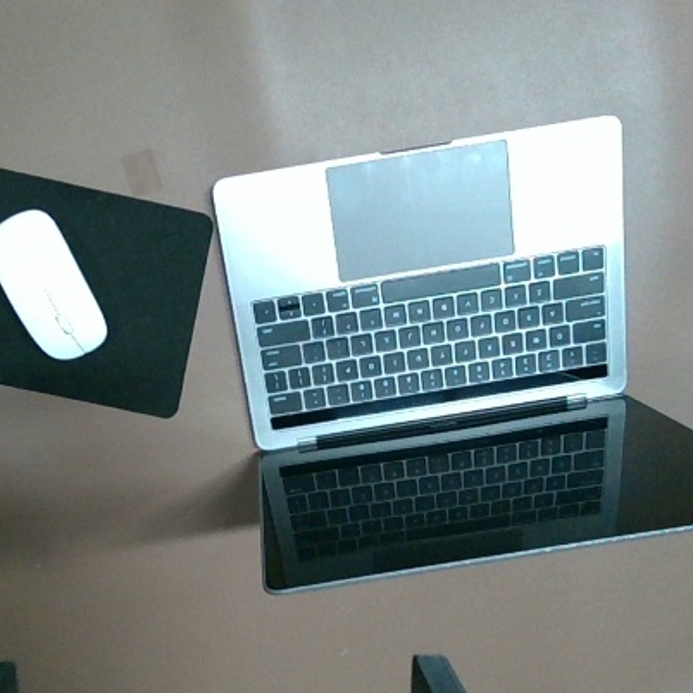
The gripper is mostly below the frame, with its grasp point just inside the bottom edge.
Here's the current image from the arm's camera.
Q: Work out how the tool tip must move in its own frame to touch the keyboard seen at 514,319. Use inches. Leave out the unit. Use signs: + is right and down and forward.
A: (+8.1, -4.3, +14.4)
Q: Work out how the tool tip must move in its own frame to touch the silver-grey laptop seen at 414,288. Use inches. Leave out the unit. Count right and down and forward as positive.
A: (+5.0, -5.2, +14.1)
